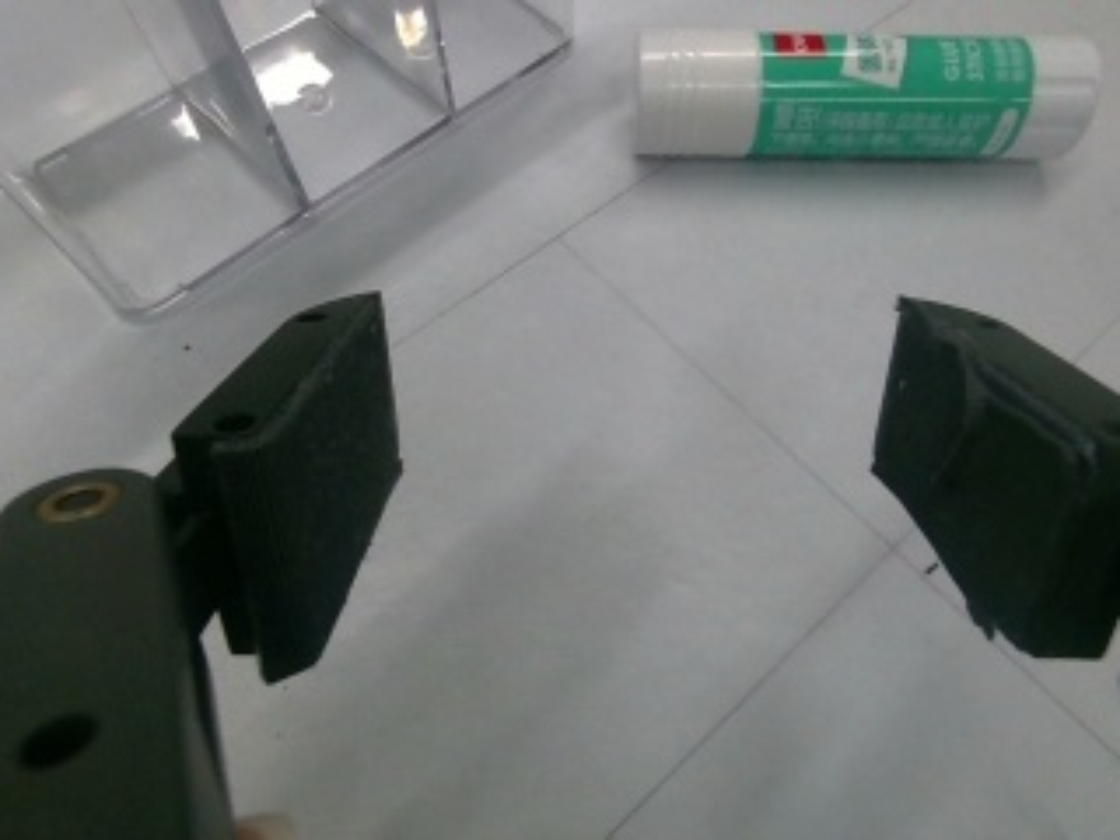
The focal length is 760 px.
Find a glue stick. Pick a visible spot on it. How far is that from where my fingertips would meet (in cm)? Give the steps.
Where the fingertips would meet: at (621, 387), depth ≈ 10.8 cm
Glue stick: at (750, 96), depth ≈ 15.6 cm
Forward = object depth − fingertip depth = 15.6 − 10.8 = 4.8 cm
Right of the fingertips ≈ 2.9 cm
Down from the fingertips ≈ -6.2 cm
Straight-line distance = √(forward² + right² + down²) = √(4.8² + 2.9² + (-6.2)²) = 8.4 cm
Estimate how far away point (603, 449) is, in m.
0.14
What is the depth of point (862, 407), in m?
0.15
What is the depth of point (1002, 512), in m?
0.08
